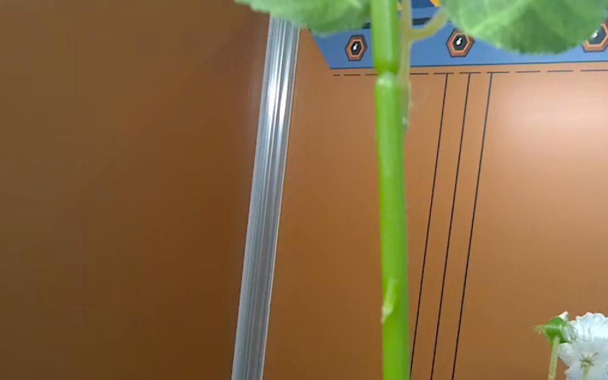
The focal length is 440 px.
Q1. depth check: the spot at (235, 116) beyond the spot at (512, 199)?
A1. yes

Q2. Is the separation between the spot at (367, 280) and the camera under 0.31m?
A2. no

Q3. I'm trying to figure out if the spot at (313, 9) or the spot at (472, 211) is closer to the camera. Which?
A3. The closer one is the spot at (313, 9).

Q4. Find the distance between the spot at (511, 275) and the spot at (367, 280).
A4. Estimated: 0.252m.

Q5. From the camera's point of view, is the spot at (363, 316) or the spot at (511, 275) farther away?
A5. The more distant is the spot at (363, 316).

